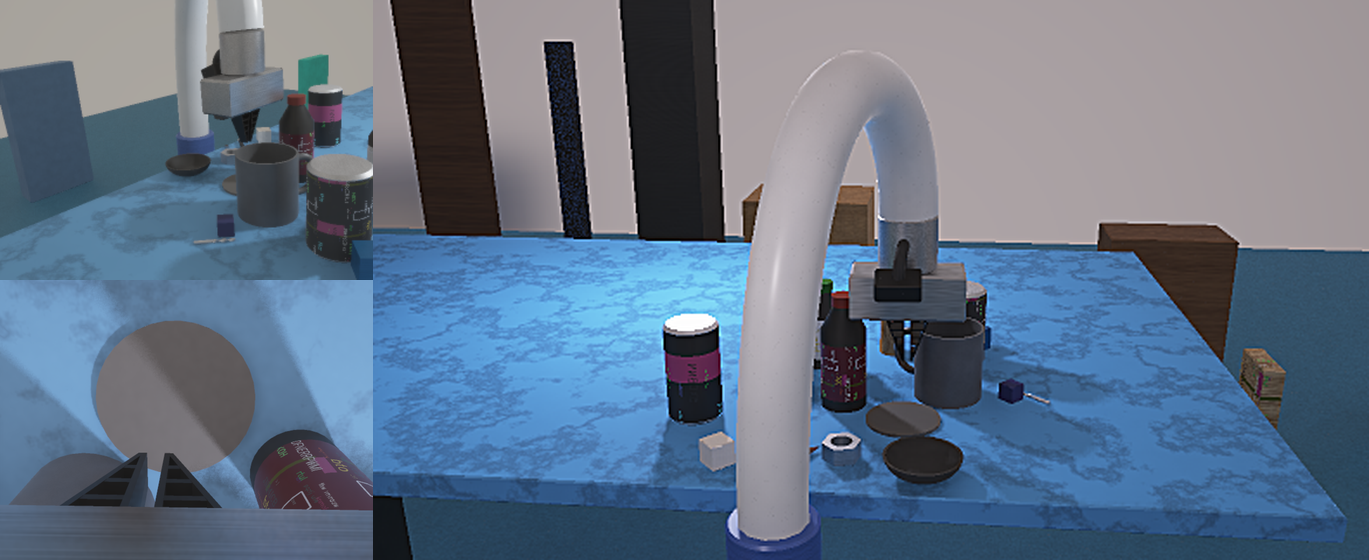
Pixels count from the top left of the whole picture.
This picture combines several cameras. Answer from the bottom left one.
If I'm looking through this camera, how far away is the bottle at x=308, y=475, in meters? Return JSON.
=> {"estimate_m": 0.148}
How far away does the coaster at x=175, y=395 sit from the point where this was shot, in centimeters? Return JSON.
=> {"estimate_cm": 18.1}
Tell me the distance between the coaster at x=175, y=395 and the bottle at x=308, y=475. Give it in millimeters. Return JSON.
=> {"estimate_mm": 82}
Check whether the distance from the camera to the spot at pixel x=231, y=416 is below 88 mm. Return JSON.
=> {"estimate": false}
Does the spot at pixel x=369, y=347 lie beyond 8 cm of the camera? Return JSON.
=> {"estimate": true}
